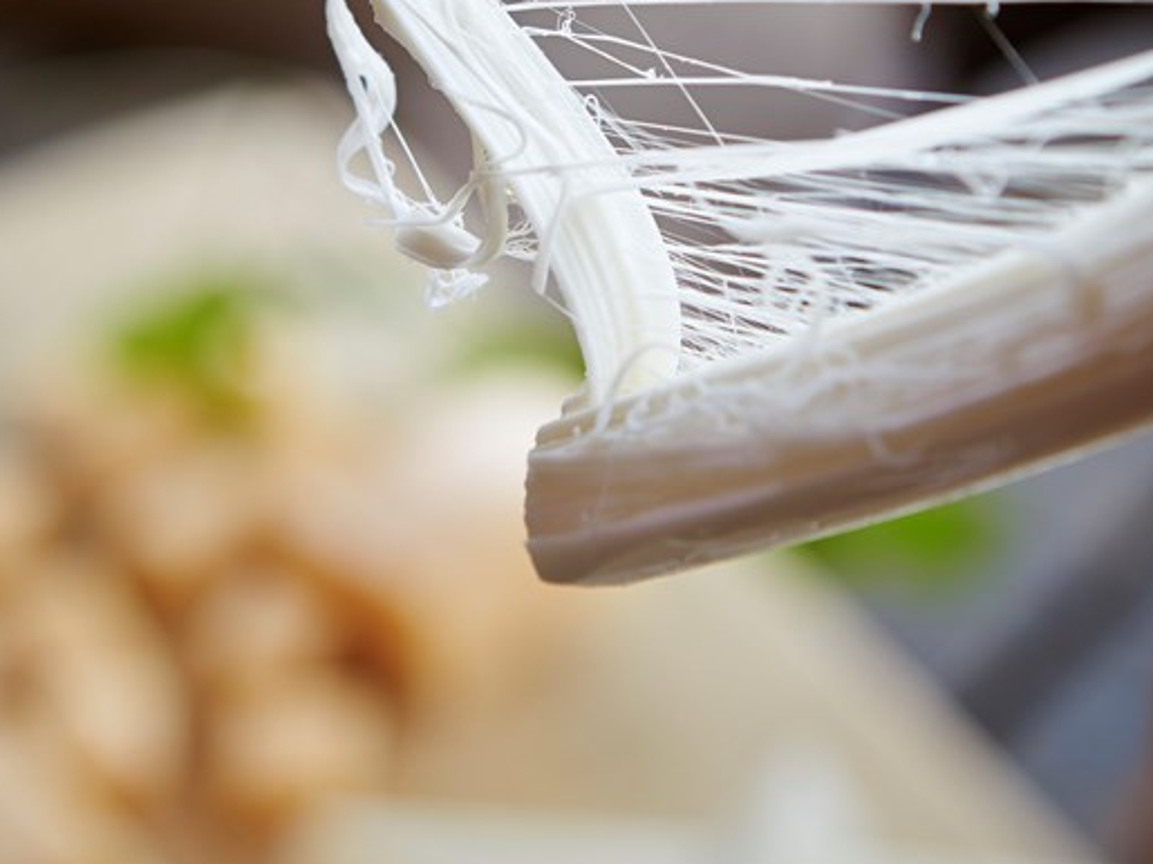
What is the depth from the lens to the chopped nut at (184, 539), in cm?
43.2
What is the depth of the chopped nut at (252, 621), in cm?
41.3
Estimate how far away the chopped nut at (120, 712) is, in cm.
39.5
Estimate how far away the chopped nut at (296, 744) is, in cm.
38.9
